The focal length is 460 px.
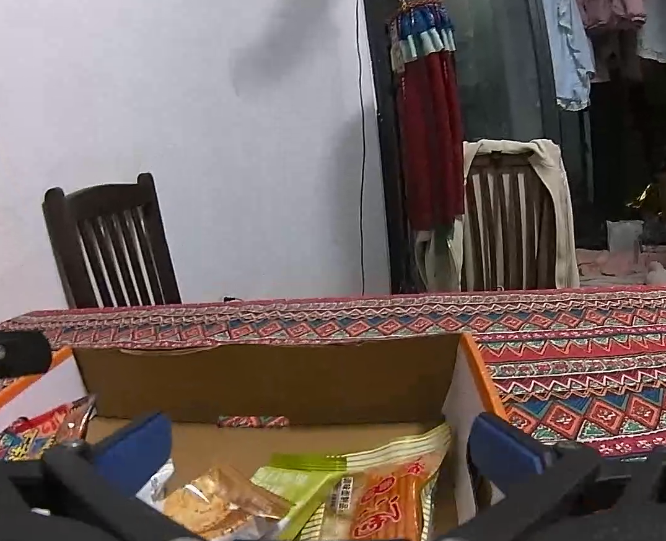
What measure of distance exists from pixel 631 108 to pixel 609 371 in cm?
359.4

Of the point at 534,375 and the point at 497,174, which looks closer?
the point at 534,375

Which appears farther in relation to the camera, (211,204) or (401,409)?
(211,204)

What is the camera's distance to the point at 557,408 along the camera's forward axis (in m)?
0.316

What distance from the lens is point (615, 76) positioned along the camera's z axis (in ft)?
8.972

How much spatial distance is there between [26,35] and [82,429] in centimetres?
93.7

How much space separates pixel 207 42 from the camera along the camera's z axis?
1609mm

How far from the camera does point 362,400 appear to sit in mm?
327

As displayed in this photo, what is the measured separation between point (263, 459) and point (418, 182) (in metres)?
1.296

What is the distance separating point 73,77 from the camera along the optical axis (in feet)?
2.967

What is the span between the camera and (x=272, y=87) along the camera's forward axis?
6.028ft

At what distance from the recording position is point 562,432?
28.7 cm

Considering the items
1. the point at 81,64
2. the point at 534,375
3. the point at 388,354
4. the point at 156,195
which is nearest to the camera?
the point at 388,354

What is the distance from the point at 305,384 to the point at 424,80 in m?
1.288

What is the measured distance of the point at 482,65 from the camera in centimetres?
183.0

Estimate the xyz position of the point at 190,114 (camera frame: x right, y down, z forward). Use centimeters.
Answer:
(-49.1, -55.1, 149.3)

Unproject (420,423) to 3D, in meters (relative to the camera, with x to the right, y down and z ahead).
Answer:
(0.065, 0.112, 0.324)
